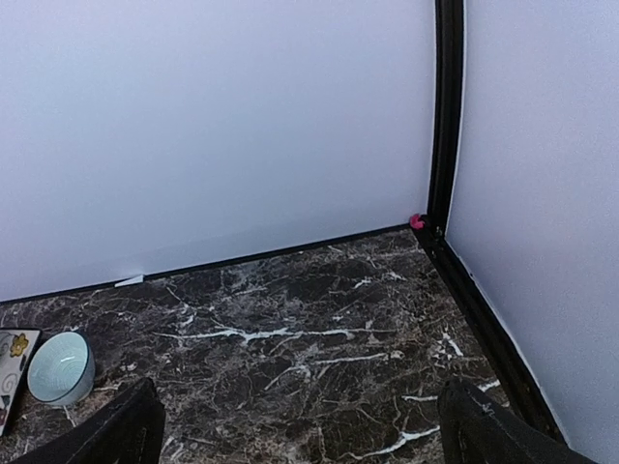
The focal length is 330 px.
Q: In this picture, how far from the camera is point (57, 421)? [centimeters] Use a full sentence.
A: The z-distance from the camera to point (57, 421) is 31.7 cm.
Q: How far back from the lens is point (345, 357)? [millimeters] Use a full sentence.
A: Along the camera's viewing axis, point (345, 357) is 373 mm out.
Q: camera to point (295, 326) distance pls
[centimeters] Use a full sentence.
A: From the lens, point (295, 326) is about 42.0 cm away.
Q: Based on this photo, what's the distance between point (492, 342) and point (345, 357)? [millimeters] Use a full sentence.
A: distance from point (492, 342) to point (345, 357) is roughly 191 mm
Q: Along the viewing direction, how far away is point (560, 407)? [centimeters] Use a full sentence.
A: Along the camera's viewing axis, point (560, 407) is 26.8 cm out.
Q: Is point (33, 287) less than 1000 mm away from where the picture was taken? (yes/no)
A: yes
